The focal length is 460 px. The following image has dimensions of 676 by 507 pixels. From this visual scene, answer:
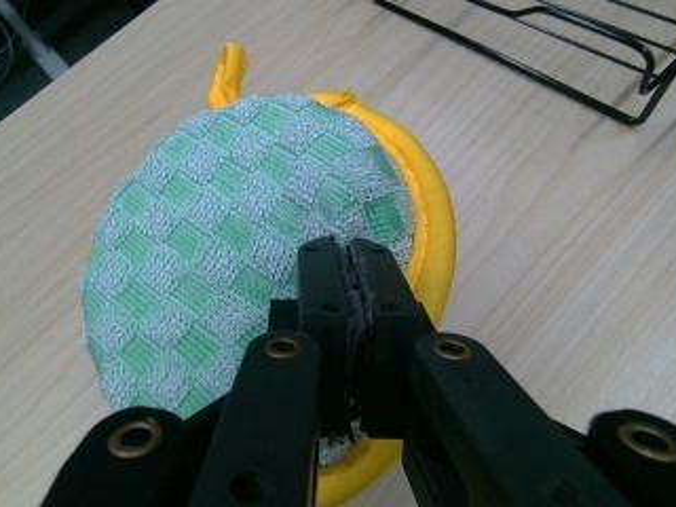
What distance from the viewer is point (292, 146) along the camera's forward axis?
13.6 centimetres

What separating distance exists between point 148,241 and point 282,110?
0.193 ft

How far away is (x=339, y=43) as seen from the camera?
1.056 ft

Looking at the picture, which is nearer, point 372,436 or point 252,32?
point 372,436

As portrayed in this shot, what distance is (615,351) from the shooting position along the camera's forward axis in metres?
0.21

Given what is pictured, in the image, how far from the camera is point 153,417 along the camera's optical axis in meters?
0.06

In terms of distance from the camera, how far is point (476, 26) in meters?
0.31

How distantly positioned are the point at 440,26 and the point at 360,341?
11.27 inches

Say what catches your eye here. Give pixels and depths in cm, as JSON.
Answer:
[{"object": "pot holder", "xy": [235, 254], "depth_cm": 12.5}]

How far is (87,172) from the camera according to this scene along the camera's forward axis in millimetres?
308

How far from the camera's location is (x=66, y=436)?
0.23 metres

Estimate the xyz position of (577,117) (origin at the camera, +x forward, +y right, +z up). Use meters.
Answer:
(0.265, 0.133, 0.076)

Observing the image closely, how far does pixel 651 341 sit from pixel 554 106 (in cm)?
13.7

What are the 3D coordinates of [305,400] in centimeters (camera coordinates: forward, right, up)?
(6.1, -0.4, -2.0)

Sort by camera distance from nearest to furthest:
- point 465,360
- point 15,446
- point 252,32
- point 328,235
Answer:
point 465,360, point 328,235, point 15,446, point 252,32

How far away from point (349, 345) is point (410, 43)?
0.915ft

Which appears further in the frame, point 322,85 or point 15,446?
point 322,85

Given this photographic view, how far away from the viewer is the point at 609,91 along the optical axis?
26.9cm
